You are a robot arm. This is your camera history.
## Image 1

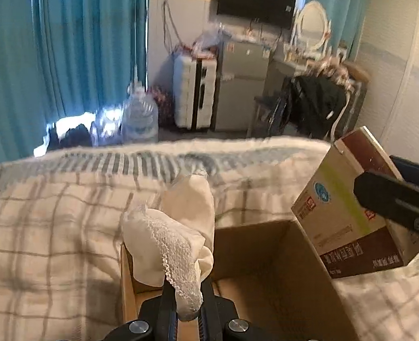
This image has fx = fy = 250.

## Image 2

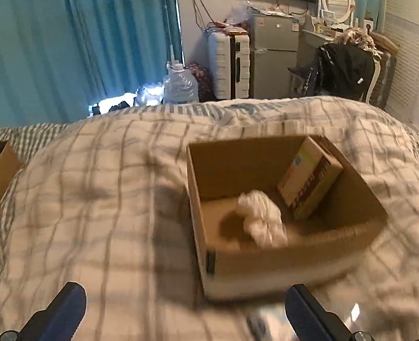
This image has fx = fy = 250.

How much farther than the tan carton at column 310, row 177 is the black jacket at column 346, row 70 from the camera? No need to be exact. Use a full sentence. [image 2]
The difference in camera distance, the black jacket at column 346, row 70 minus the tan carton at column 310, row 177, is 88cm.
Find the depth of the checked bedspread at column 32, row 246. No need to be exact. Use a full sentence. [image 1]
Relative to the camera, the checked bedspread at column 32, row 246 sits at a depth of 26cm.
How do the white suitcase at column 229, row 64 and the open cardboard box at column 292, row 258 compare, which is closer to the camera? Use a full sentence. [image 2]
The nearer to the camera, of the white suitcase at column 229, row 64 and the open cardboard box at column 292, row 258, is the open cardboard box.
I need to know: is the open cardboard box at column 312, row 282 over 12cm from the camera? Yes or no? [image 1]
yes
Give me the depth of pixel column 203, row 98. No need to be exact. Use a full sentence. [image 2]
The distance from the camera to pixel column 203, row 98 is 211cm.
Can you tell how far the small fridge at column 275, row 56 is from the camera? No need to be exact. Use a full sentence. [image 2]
The camera sees the small fridge at column 275, row 56 at a depth of 190cm.
